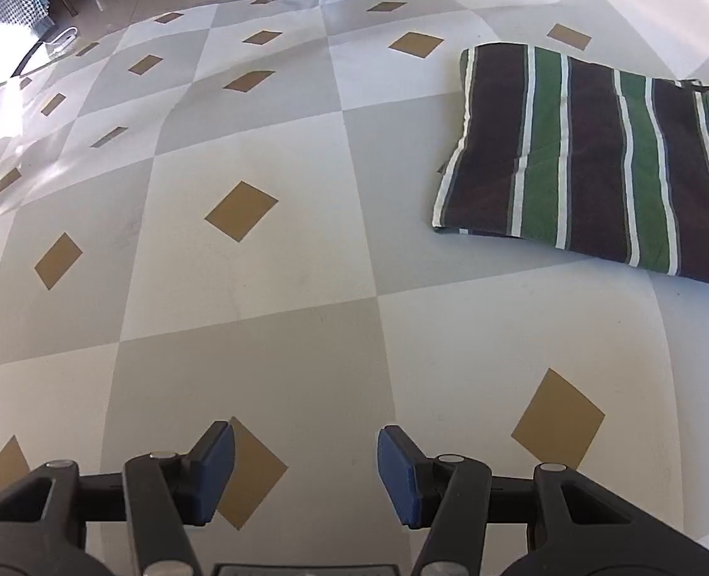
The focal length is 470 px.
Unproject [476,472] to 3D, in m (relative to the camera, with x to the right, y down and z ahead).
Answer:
(0.025, 0.036, 0.087)

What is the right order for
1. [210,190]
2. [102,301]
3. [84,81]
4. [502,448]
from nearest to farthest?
1. [502,448]
2. [102,301]
3. [210,190]
4. [84,81]

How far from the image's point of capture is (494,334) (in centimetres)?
25.3

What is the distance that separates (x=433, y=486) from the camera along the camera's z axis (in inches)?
3.58

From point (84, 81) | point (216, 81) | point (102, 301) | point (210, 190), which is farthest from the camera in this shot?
point (84, 81)

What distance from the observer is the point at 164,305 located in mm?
298

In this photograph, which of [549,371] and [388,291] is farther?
[388,291]

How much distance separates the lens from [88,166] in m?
0.412

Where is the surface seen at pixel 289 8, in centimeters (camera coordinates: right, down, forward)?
(-8.9, -44.1, 64.0)

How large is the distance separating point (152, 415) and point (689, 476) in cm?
32.5

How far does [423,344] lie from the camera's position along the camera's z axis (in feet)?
0.841

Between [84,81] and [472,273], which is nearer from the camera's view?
[472,273]

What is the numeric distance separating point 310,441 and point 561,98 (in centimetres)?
29.9

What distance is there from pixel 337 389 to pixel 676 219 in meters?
0.242

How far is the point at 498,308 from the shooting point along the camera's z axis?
0.261 metres

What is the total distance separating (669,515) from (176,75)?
666 millimetres

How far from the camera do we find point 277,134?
377mm

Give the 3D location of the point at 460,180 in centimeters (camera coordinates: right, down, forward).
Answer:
(7.0, -7.1, 30.1)

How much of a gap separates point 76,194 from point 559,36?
0.519 meters

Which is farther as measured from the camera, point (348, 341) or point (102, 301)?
point (102, 301)

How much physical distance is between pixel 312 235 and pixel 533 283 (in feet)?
0.476

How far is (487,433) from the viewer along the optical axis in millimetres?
225

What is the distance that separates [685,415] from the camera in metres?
0.224
